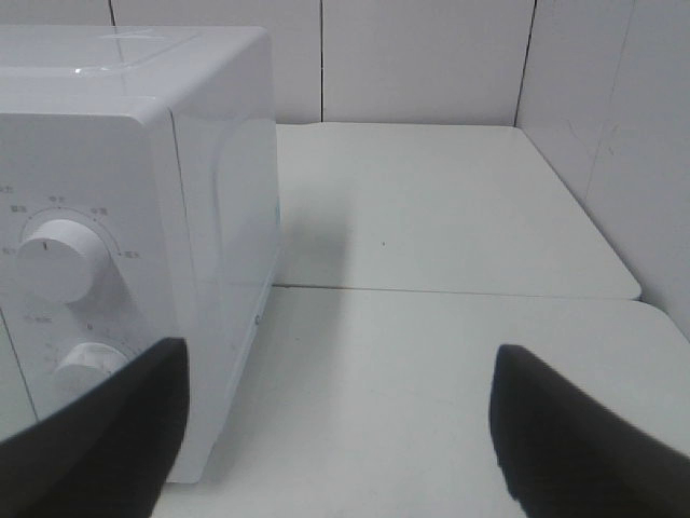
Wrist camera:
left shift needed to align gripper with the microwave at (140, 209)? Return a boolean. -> true
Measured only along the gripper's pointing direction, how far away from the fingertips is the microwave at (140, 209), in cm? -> 14.3 cm
